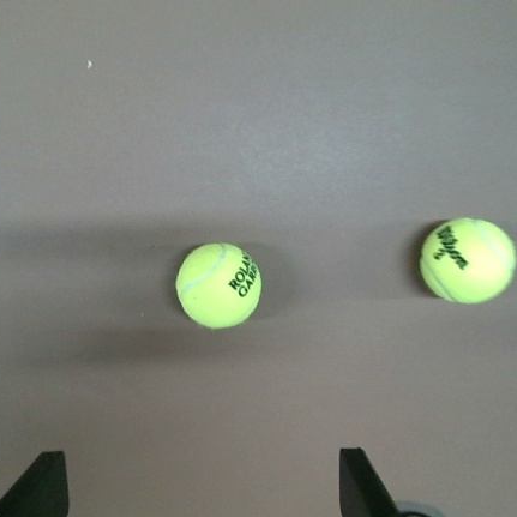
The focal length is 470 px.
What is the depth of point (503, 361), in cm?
42.0
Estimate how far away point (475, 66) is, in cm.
36.8
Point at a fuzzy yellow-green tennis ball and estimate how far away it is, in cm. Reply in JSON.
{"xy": [467, 254], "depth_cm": 34.4}
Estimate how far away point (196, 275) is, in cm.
34.3
